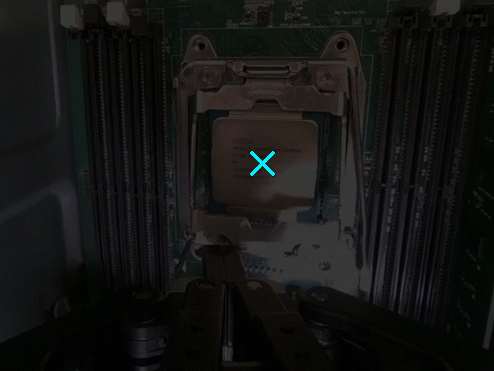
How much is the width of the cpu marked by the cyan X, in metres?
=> 0.043 metres
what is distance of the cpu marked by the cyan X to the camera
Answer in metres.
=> 0.159 metres
